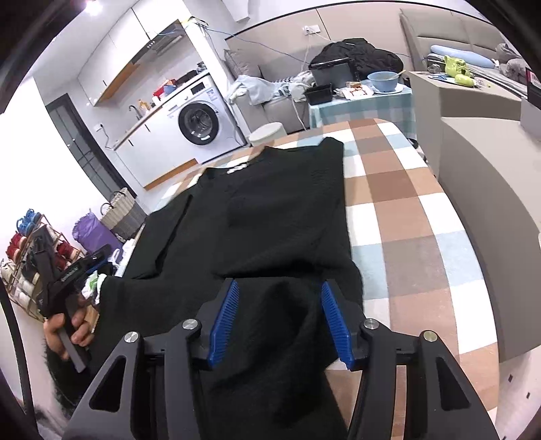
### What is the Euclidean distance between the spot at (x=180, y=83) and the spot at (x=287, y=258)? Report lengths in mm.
About 2747mm

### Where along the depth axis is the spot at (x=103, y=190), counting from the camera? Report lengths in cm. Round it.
About 207cm

